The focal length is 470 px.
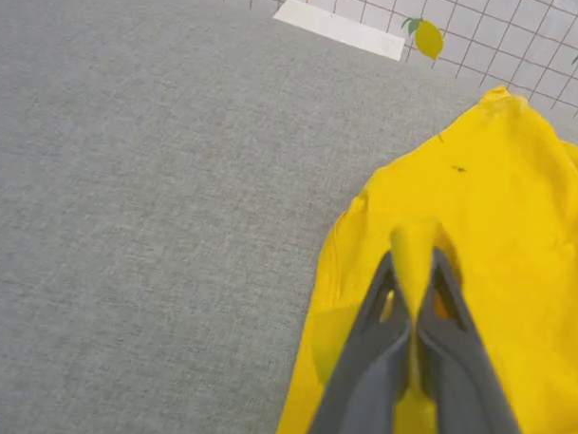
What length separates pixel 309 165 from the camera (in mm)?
260

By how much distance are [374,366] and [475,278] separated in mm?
152

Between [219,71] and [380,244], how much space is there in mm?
170

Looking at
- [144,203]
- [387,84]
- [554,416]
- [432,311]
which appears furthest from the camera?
[387,84]

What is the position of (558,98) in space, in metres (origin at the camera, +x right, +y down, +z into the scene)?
(0.515, -0.234, 0.817)

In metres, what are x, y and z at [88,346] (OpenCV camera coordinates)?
(-0.071, 0.047, 0.184)

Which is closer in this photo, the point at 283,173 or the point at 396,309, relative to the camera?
the point at 396,309

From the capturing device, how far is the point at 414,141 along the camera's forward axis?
28.7cm

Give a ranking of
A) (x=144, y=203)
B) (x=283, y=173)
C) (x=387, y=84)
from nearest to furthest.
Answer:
1. (x=144, y=203)
2. (x=283, y=173)
3. (x=387, y=84)

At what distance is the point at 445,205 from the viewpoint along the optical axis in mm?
240

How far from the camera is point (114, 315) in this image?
193 mm

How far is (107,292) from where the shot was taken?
7.84 inches

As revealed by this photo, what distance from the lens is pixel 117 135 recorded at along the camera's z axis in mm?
262

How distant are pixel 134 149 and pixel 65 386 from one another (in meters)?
0.122

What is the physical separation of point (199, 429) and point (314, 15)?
81.4cm

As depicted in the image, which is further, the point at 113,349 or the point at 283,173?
the point at 283,173

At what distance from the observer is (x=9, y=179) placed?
0.772 ft

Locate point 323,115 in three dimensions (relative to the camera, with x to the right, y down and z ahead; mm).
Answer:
(22, -64, 294)

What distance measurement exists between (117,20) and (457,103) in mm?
244

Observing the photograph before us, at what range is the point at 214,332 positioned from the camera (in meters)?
0.191

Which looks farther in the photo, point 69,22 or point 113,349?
point 69,22

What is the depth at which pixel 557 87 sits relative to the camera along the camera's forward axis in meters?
0.807

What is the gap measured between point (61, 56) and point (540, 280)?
30.2cm
